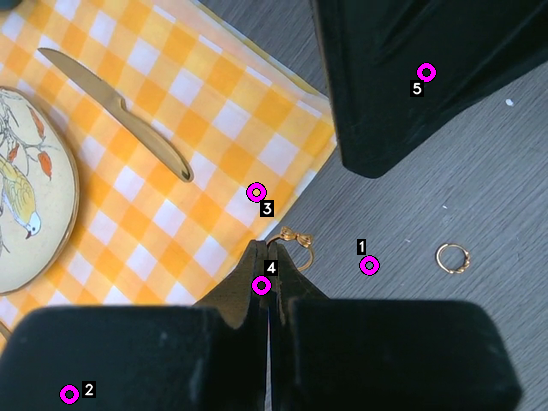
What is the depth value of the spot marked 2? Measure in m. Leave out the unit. 0.029
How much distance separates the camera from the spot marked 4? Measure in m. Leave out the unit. 0.094
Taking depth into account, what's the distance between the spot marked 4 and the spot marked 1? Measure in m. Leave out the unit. 0.176
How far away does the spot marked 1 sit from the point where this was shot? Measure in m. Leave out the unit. 0.252
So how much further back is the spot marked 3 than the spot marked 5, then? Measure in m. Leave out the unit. 0.196
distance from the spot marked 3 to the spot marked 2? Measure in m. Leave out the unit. 0.239
